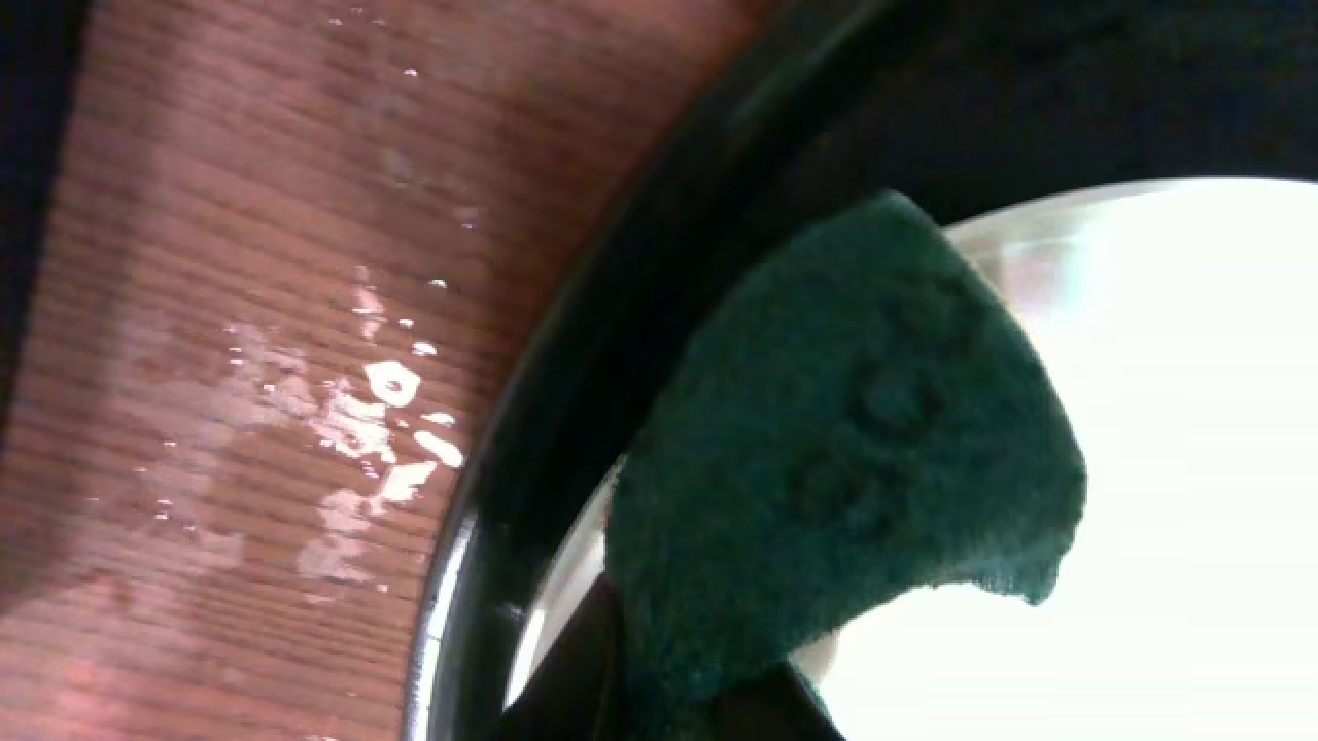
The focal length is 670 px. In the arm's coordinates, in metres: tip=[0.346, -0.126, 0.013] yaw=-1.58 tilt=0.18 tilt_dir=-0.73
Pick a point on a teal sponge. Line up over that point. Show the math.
Teal sponge: pixel (845, 453)
Going straight down, the gripper lands at: (643, 523)
Gap right in the image ≈ 0.020 m
Gap up in the image ≈ 0.029 m
Image right, in the arm's axes = (cos(yaw), sin(yaw)) = (cos(-1.58), sin(-1.58)) = (-0.009, -1.000)
Image up, in the arm's axes = (-sin(yaw), cos(yaw)) = (1.000, -0.009)
Move = gap right × image right + gap up × image up = 0.020 × (-0.009, -1.000) + 0.029 × (1.000, -0.009) = (0.029, -0.020) m
New position = tip + move = (0.346, -0.126) + (0.029, -0.020) = (0.375, -0.146) m
Length of the move = √(0.029² + (-0.020)²) = 0.035 m
Lined up already (within 0.02 m)? 0.035 ≥ 0.02, so no
